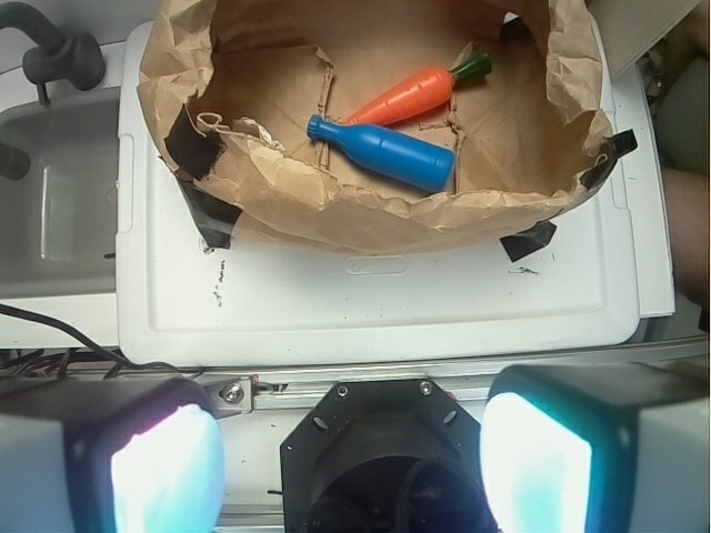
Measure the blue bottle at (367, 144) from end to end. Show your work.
Real size ≈ 11.2 cm
Opposite edges: (308, 123), (450, 175)
Size in the image = sqrt((450 - 308)^2 + (175 - 123)^2) = 151 px
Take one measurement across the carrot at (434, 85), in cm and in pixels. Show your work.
Real size ≈ 10.7 cm
Opposite edges: (360, 123), (489, 59)
Size in the image = sqrt((489 - 360)^2 + (123 - 59)^2) = 144 px
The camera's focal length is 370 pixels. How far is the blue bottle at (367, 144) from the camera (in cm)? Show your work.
Distance = focal length * real size / size in the image = 370 * 11.2 / 151 = 27.4 cm
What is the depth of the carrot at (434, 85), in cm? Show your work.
Distance = focal length * real size / size in the image = 370 * 10.7 / 144 = 27.5 cm
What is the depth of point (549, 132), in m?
0.265
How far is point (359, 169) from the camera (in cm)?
28.6
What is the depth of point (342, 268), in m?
0.291
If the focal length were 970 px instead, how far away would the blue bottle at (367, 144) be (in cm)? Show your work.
Distance = focal length * real size / size in the image = 970 * 11.2 / 151 = 71.9 cm
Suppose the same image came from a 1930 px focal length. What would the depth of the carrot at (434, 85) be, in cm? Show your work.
Distance = focal length * real size / size in the image = 1930 * 10.7 / 144 = 143.4 cm
